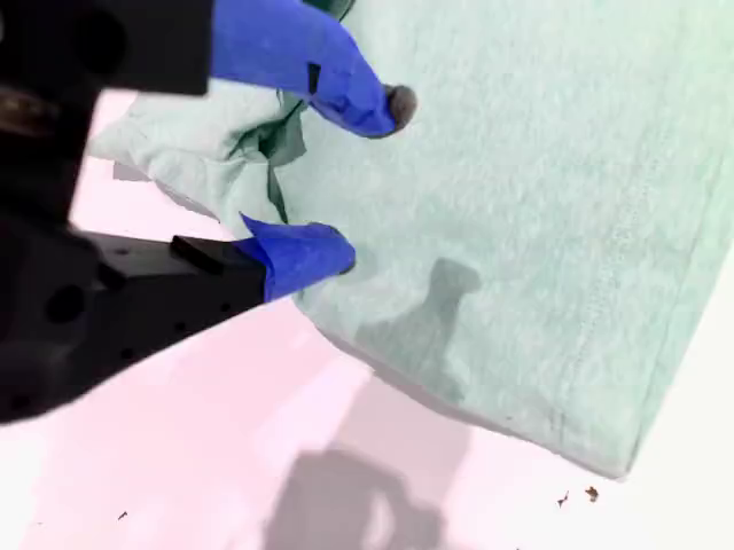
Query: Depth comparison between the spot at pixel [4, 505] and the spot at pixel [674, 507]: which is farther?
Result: It would be the spot at pixel [4, 505].
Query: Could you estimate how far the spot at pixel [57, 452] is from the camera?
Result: It's 21.2 centimeters away.
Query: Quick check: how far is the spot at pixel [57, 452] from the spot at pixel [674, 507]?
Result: Around 22.7 centimeters, point to point.
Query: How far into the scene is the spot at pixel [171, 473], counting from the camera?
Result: Roughly 17.8 centimeters from the viewpoint.
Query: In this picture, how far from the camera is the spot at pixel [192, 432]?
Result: Roughly 17.9 centimeters.
